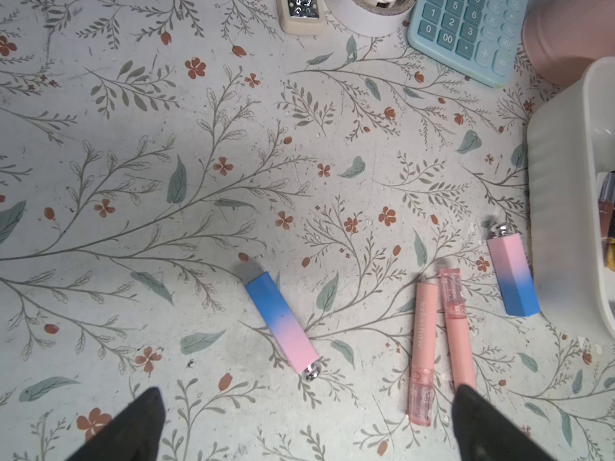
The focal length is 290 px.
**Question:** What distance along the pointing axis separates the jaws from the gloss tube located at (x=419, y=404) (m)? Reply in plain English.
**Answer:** 0.085 m forward.

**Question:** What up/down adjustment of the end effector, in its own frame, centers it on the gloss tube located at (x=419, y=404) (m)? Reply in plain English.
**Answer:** Go 0.125 m down.

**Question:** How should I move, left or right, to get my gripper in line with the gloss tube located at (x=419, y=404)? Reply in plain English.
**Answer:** Right, as far as I can tell.

